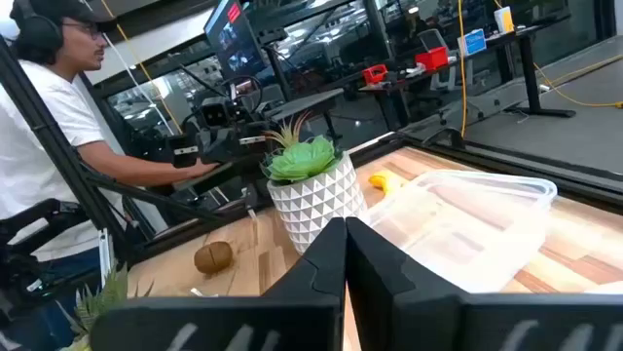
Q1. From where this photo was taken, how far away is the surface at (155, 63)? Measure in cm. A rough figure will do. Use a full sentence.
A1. The distance between the lens and the surface at (155, 63) is 321 cm.

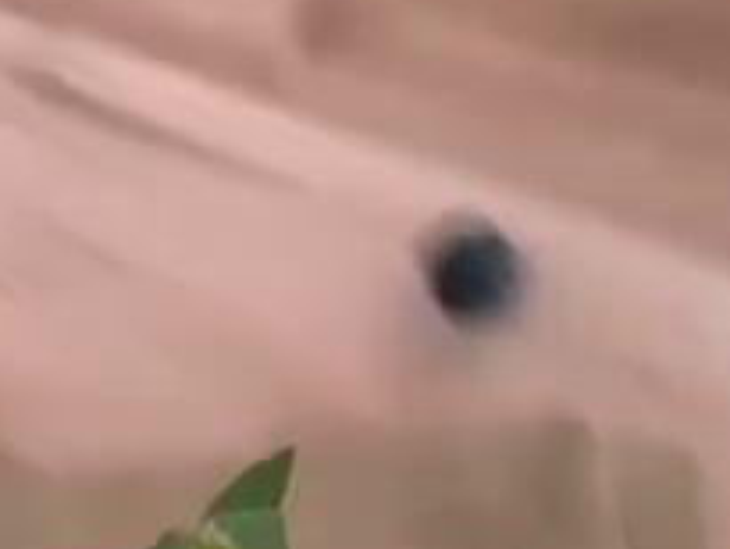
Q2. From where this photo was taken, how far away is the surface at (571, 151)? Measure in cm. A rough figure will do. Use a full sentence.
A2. The distance between the lens and the surface at (571, 151) is 19 cm.

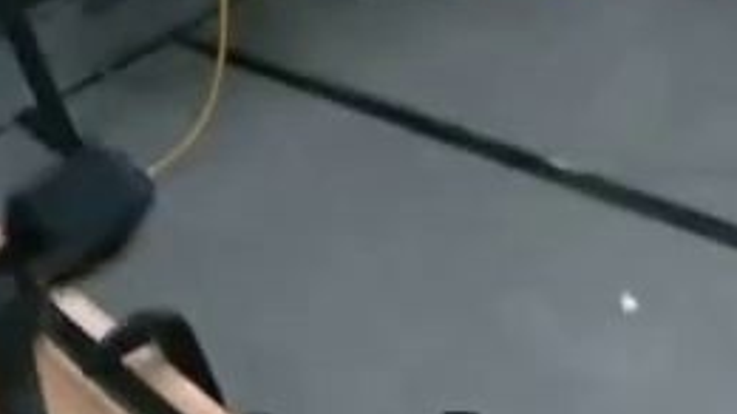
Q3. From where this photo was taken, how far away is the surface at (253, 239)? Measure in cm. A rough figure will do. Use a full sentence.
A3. The distance between the lens and the surface at (253, 239) is 227 cm.

